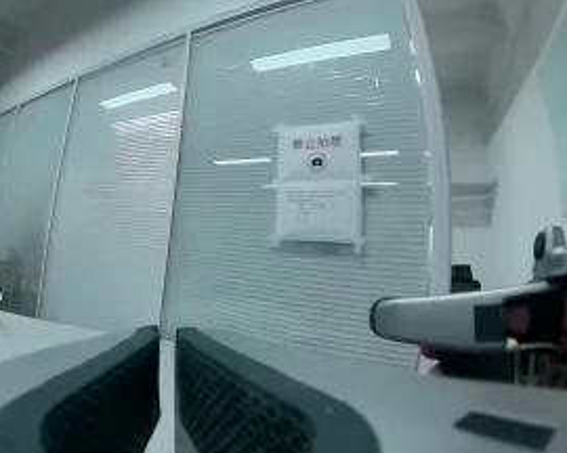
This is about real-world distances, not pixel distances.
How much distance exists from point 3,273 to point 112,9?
2682mm

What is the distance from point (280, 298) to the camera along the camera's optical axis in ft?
4.423

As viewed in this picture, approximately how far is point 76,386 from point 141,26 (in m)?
2.518

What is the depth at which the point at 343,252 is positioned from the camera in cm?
129.4

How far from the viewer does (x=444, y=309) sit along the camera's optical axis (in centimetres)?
18.6

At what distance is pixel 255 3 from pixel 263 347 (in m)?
1.868

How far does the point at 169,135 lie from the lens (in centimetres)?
163.9

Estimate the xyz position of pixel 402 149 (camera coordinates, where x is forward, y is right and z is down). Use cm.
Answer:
(125.7, 46.8, -28.0)

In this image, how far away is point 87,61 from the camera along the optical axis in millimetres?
2043

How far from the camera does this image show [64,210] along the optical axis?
1.914 meters

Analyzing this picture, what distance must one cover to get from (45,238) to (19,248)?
46.5 cm

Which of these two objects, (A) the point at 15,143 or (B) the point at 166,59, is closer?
(B) the point at 166,59

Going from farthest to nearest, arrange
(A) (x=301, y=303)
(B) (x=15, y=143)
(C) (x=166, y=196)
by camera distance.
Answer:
(B) (x=15, y=143) > (C) (x=166, y=196) > (A) (x=301, y=303)

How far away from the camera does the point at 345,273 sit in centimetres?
128.2

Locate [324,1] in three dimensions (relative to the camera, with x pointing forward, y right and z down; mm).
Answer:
(1397, 275, -1091)

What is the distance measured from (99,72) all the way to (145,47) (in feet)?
1.740

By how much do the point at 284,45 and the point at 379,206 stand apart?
35.01 inches

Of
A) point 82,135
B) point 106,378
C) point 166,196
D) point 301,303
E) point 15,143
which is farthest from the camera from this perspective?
point 15,143

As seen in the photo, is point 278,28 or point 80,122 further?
point 80,122

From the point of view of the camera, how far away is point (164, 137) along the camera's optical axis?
164.7 centimetres

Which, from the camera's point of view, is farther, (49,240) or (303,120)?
(49,240)

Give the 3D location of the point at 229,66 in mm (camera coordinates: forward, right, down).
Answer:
(1540, -245, -847)

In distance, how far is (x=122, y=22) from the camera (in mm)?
1948
